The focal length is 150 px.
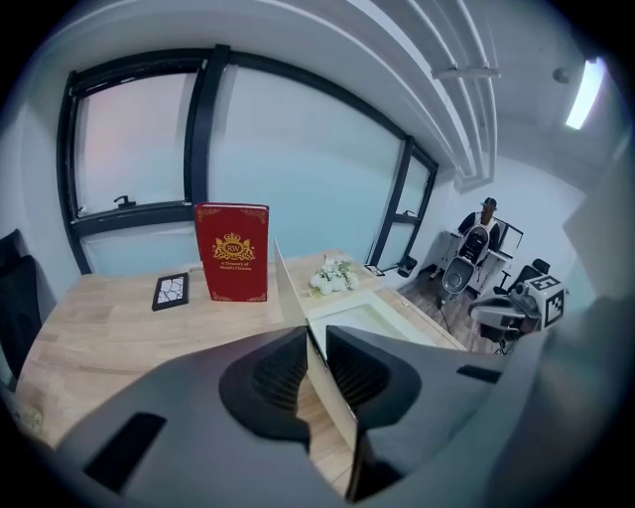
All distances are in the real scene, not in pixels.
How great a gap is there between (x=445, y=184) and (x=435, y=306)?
1692 millimetres

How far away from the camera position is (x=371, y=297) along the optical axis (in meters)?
0.44

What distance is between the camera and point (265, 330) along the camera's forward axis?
0.34 m

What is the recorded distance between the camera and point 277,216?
3.169 feet

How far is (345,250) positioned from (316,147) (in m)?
0.95

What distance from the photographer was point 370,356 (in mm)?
61

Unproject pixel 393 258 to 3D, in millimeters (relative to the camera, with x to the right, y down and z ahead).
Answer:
(1159, 67, 2101)

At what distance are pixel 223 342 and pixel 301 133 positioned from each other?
3.535 feet

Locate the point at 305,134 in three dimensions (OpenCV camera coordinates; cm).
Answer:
(-6.8, -74.9, 79.1)

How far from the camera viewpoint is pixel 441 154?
1248 mm

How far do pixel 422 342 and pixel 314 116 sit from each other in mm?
1216

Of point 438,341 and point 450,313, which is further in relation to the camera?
point 450,313

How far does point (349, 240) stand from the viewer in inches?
56.34

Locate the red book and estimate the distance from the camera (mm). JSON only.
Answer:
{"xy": [232, 250], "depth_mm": 336}

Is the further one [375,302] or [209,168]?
[209,168]

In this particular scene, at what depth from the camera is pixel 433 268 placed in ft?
8.47

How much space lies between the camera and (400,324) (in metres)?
0.34
